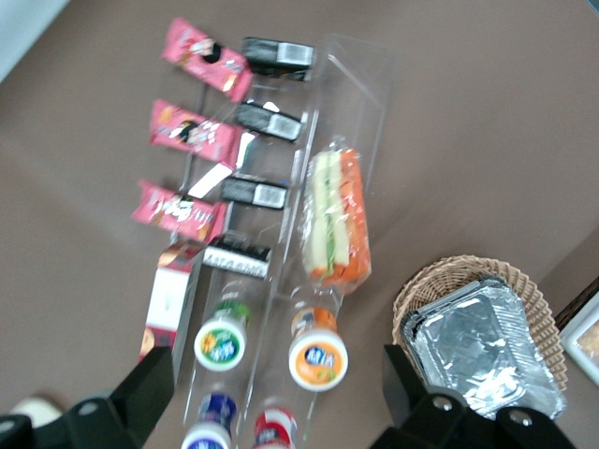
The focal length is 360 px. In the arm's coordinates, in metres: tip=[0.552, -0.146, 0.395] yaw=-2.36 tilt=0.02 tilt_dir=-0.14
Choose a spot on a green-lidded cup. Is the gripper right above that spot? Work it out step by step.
Green-lidded cup: at (222, 342)
Where the gripper would land: (301, 230)
Error right in the picture ≈ -0.084 m
Error up in the picture ≈ -0.099 m
Picture right, in the arm's axes = (cos(yaw), sin(yaw)) = (cos(-2.36), sin(-2.36)) = (-0.710, -0.704)
Picture up, in the arm's axes = (-sin(yaw), cos(yaw)) = (0.704, -0.710)
Move = error right · picture right + error up · picture up = -0.084 · (-0.710, -0.704) + (-0.099) · (0.704, -0.710) = (-0.010, 0.129) m
New position = tip + move = (0.552, -0.146) + (-0.010, 0.129) = (0.542, -0.017) m
Distance to move = √((-0.010)² + 0.129²) = 0.129 m
Lined up (within 0.02 m)? 0.129 ≥ 0.02, so no
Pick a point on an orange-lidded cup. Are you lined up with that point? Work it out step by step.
Orange-lidded cup: at (318, 354)
Where the gripper would land: (301, 230)
Error right in the picture ≈ 0.019 m
Error up in the picture ≈ -0.085 m
Picture right, in the arm's axes = (cos(yaw), sin(yaw)) = (cos(-2.36), sin(-2.36)) = (-0.710, -0.704)
Picture up, in the arm's axes = (-sin(yaw), cos(yaw)) = (0.704, -0.710)
Move = error right · picture right + error up · picture up = 0.019 · (-0.710, -0.704) + (-0.085) · (0.704, -0.710) = (-0.073, 0.047) m
New position = tip + move = (0.552, -0.146) + (-0.073, 0.047) = (0.479, -0.099) m
Distance to move = √((-0.073)² + 0.047²) = 0.087 m
Lined up (within 0.02 m)? 0.087 ≥ 0.02, so no
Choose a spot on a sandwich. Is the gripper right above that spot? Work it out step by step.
Sandwich: at (337, 220)
Where the gripper would land: (301, 230)
Error right in the picture ≈ 0.038 m
Error up in the picture ≈ 0.037 m
Picture right, in the arm's axes = (cos(yaw), sin(yaw)) = (cos(-2.36), sin(-2.36)) = (-0.710, -0.704)
Picture up, in the arm's axes = (-sin(yaw), cos(yaw)) = (0.704, -0.710)
Move = error right · picture right + error up · picture up = 0.038 · (-0.710, -0.704) + 0.037 · (0.704, -0.710) = (-0.001, -0.053) m
New position = tip + move = (0.552, -0.146) + (-0.001, -0.053) = (0.551, -0.199) m
Distance to move = √((-0.001)² + (-0.053)²) = 0.053 m
Lined up (within 0.02 m)? 0.053 ≥ 0.02, so no
